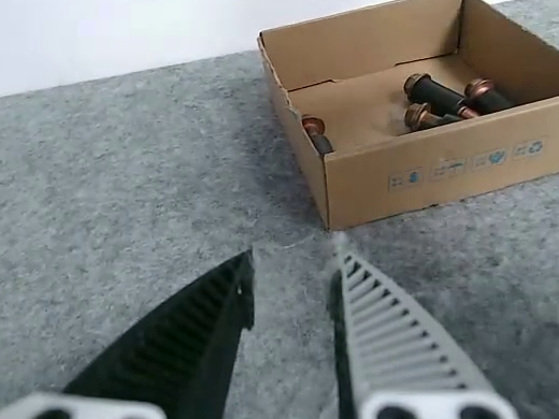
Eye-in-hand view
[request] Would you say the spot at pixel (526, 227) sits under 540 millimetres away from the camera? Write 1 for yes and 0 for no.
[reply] 1
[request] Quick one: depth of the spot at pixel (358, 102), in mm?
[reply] ~342 millimetres
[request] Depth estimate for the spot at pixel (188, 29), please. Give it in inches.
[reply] ~15.9 inches
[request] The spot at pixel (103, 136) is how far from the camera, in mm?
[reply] ~345 millimetres
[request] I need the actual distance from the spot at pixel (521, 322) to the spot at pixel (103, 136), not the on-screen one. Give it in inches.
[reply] ~11.2 inches
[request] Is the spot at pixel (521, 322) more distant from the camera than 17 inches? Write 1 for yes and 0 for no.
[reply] 0
